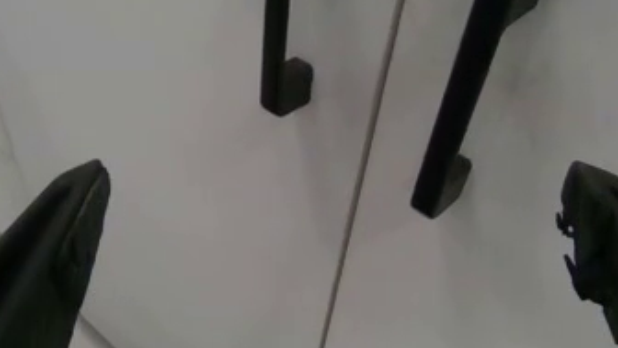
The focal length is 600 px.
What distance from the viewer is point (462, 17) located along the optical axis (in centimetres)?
19.5

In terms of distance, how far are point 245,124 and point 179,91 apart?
5.3 cm

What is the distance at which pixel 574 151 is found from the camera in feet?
0.621

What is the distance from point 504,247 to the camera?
0.228 m

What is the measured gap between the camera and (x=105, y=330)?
0.696 metres

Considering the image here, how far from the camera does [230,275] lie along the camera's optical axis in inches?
16.13

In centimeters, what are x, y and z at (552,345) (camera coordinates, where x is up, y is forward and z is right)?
(-6.7, 23.4, 9.5)

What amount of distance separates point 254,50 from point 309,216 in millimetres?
90

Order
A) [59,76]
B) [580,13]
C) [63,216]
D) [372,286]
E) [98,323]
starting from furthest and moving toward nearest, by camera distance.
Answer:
1. [98,323]
2. [59,76]
3. [372,286]
4. [580,13]
5. [63,216]

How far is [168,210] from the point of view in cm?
42.8

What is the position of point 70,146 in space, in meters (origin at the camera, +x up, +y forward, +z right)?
(0.022, 0.487, -0.195)

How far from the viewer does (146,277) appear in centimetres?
52.0

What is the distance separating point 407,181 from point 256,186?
11.2cm

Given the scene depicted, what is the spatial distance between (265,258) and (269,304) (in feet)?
0.141

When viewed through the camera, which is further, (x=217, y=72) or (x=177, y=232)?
(x=177, y=232)

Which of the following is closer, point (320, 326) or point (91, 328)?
point (320, 326)

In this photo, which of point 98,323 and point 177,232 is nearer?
point 177,232

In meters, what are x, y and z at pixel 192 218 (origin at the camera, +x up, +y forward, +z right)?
(-0.031, 0.409, -0.081)

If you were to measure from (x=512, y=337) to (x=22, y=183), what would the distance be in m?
0.546

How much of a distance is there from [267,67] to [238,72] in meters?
0.056

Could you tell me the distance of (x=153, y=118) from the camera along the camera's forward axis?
0.375 m

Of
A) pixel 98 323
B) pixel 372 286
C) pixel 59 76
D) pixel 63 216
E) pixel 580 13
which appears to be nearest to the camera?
pixel 63 216

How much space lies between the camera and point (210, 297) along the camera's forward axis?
0.449m
